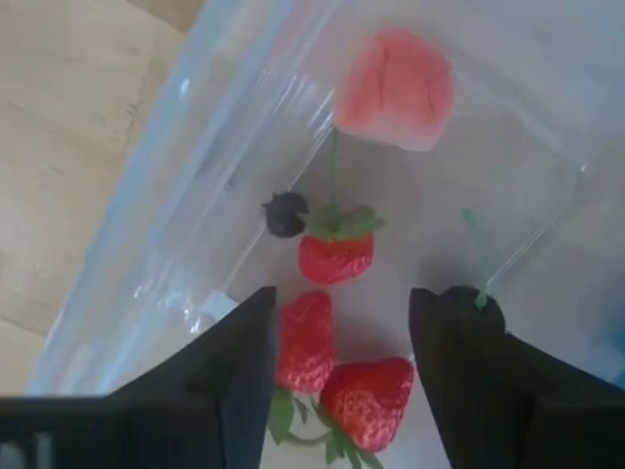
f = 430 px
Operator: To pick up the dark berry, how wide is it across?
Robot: 0.015 metres.
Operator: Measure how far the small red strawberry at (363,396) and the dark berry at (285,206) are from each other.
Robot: 0.071 metres.
